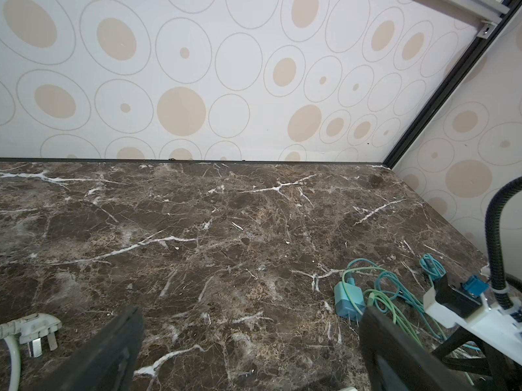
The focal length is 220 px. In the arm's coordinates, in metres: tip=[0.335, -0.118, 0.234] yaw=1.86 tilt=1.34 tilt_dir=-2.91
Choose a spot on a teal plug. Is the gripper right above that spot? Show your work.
Teal plug: at (345, 308)
Going straight down, the gripper lands: below the image
Gap right in the image ~ 0.200 m
Gap up in the image ~ 0.111 m
Image right, in the arm's axes = (cos(yaw), sin(yaw)) = (cos(1.86), sin(1.86)) = (-0.285, 0.958)
Image up, in the arm's axes = (-sin(yaw), cos(yaw)) = (-0.958, -0.285)
Move = gap right * image right + gap up * image up = 0.200 * (-0.285, 0.958) + 0.111 * (-0.958, -0.285) = (-0.163, 0.160) m
Target = tip + move = (0.335, -0.118) + (-0.163, 0.160) = (0.172, 0.042) m
Distance to move = sqrt((-0.163)**2 + 0.160**2) = 0.228 m
Lined up (within 0.02 m)? 0.228 >= 0.02, so no
